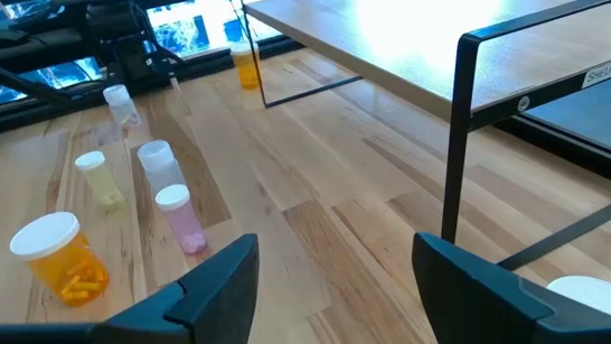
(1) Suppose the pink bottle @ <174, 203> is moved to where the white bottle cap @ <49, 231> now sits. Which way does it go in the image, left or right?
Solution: Left
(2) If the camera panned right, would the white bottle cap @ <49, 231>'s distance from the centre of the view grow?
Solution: Yes
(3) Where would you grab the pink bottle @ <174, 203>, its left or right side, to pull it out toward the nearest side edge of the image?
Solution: Left
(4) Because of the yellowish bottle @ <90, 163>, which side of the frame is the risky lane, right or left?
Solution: Left
